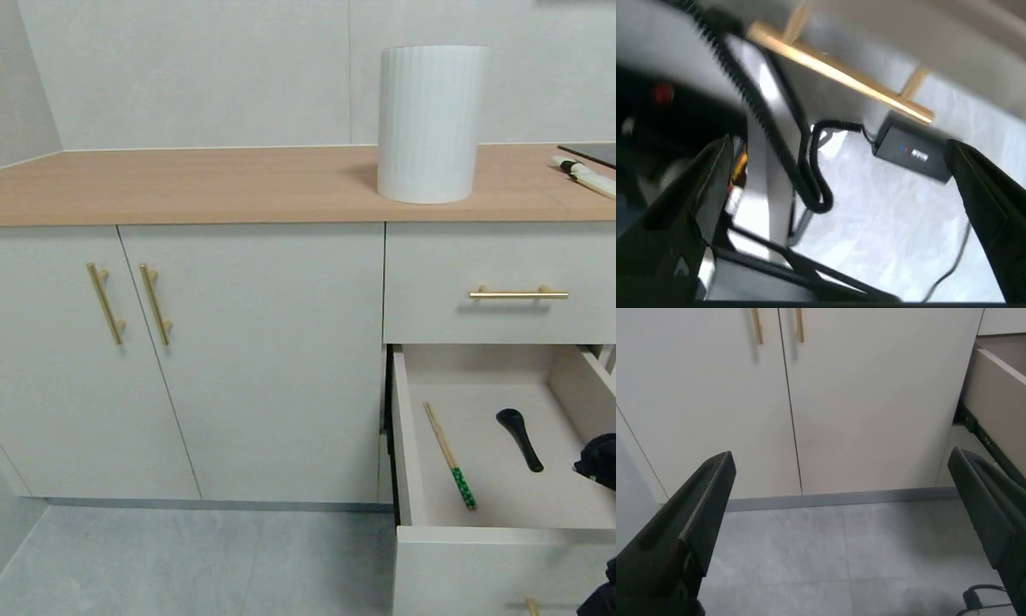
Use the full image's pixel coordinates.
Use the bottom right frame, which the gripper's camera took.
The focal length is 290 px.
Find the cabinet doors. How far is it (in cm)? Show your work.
Pixel: (804, 388)
Edges: (792, 400), (956, 400)
Span in pixels = 956 − 792 = 164 px
Physical span ≈ 40.4 cm
Depth = focal length × physical span / span in pixels = 290 × 40.4 / 164 = 71.4 cm
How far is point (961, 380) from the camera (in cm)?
67.6
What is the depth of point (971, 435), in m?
0.779
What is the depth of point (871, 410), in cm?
71.3
